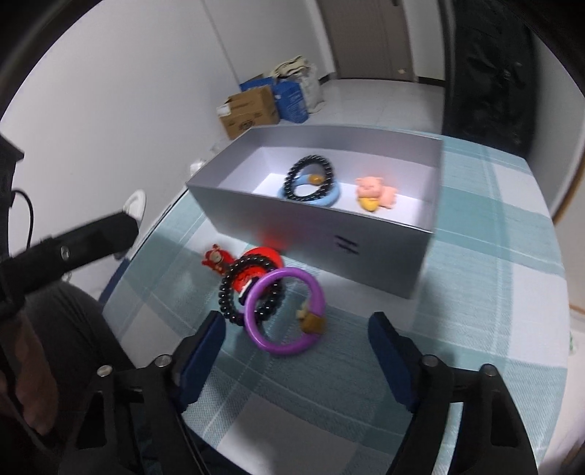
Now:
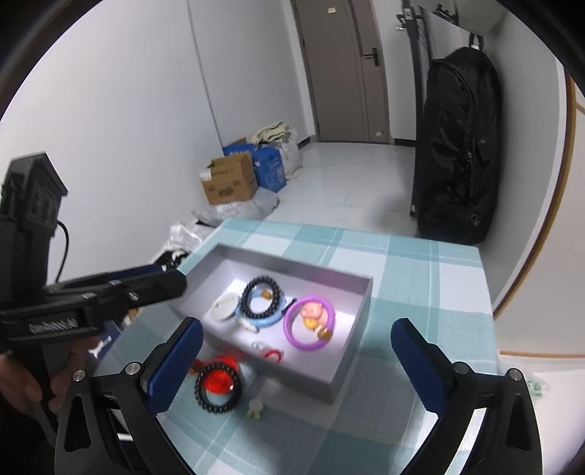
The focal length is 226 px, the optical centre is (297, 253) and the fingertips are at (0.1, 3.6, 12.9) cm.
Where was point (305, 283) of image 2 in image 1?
[363, 157]
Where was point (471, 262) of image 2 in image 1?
[521, 169]
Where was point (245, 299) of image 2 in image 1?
[290, 183]
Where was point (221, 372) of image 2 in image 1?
[257, 268]
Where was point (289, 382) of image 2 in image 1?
[358, 261]
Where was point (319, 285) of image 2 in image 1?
[379, 158]
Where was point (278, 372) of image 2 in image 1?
[345, 242]
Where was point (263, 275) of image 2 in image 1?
[311, 154]
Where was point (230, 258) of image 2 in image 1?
[266, 143]
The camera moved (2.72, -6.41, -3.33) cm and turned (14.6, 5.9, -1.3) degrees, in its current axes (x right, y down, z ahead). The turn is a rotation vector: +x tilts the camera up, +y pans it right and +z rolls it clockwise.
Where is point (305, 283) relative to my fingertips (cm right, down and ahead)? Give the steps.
Match in image 1: (363, 157)
Lens distortion: too large to triangulate
Estimated depth ≈ 22.5 cm
Right of the camera = (x - centre x) * depth / focal length = (305 - 297) * 22.5 / 226 = 0.8 cm
Down from the camera = (y - centre y) * depth / focal length = (283 - 253) * 22.5 / 226 = 3.0 cm
Offset = (right, down, depth) - fingertips = (0.8, 3.0, 22.5) - (0.1, 3.6, 12.9) = (0.7, -0.6, 9.6) cm
Between the fingers? no
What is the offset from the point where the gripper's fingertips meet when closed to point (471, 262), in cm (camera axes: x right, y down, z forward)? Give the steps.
Match in image 1: (521, 169)
Lens distortion: too large to triangulate
Estimated depth ≈ 23.9 cm
Right of the camera ≈ 23.4 cm
Down from the camera ≈ 1.2 cm
Offset = (right, down, depth) - fingertips = (23.4, 1.2, 23.9) - (0.1, 3.6, 12.9) = (23.3, -2.4, 11.0) cm
Between the fingers? no
